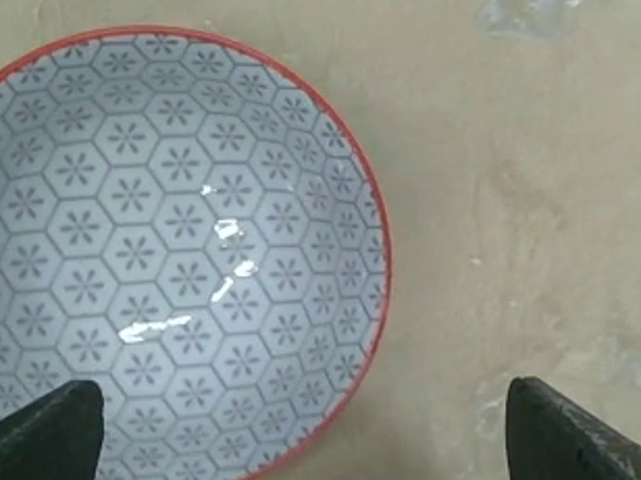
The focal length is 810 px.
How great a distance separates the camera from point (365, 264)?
0.210m

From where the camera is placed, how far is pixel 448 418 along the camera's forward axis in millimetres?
270

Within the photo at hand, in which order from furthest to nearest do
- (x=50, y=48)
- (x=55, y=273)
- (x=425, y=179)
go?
(x=425, y=179) → (x=55, y=273) → (x=50, y=48)

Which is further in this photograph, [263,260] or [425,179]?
[425,179]

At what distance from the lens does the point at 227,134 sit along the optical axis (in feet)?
0.706

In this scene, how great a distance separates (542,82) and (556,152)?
24mm

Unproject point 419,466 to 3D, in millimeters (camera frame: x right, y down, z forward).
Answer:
(33, 76, 269)

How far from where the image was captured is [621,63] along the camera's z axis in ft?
0.913

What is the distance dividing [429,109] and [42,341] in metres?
0.140

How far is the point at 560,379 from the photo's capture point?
0.907 ft

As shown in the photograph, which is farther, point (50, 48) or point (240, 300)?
point (240, 300)

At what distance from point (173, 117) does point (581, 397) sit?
0.169 m

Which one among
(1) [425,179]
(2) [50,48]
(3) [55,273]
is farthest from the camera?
(1) [425,179]

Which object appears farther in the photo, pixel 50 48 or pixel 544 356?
pixel 544 356

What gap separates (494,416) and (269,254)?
0.338ft

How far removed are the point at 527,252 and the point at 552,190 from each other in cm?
2.3

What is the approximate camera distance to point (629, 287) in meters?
0.280

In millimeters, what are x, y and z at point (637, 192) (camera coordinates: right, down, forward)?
(111, -17, 280)

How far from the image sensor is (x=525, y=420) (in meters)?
0.132

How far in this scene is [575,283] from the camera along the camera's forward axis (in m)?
0.277

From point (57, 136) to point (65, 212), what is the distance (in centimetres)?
2.2

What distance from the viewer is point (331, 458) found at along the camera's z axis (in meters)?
0.263

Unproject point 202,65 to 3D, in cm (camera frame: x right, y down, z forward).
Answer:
(-2.9, -4.3, 20.3)
